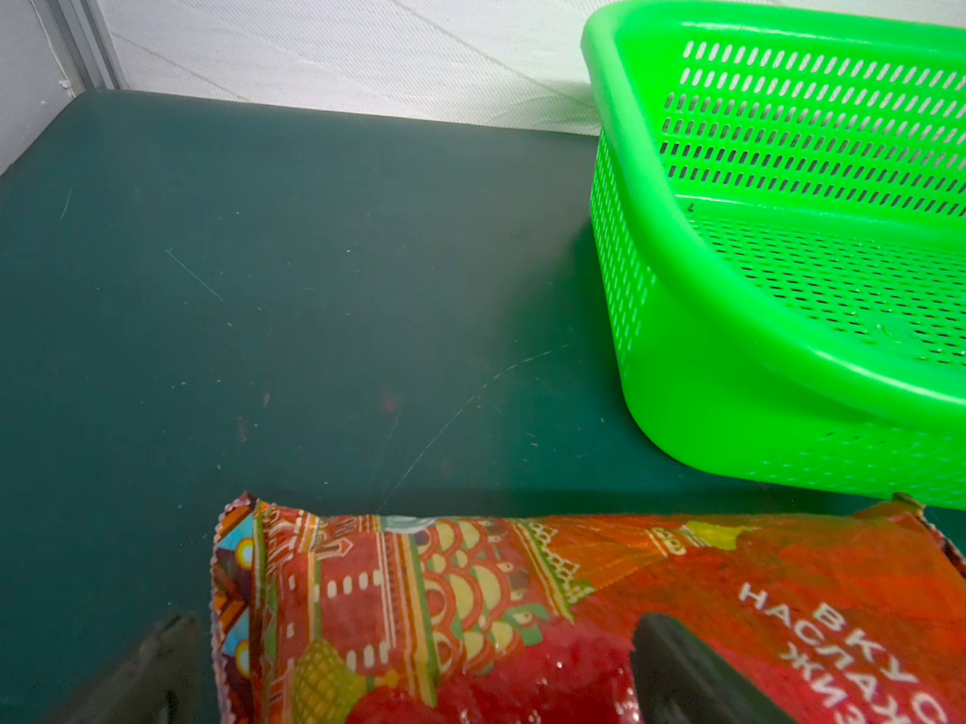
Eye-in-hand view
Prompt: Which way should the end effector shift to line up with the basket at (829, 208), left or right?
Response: Right.

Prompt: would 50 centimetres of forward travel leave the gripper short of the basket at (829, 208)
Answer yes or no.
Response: No.

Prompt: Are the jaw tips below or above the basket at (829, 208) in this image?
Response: Below.

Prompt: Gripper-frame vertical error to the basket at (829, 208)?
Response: 5.3 centimetres up.

